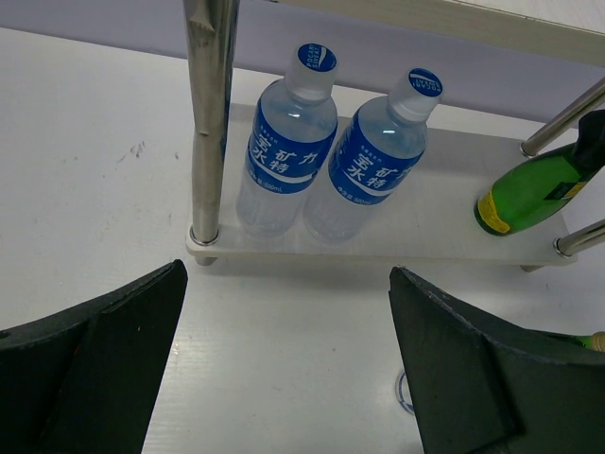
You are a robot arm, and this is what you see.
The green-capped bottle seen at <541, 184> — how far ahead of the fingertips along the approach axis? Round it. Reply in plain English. 20 cm ahead.
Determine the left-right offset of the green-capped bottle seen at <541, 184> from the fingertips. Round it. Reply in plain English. I'd say 25 cm to the right.
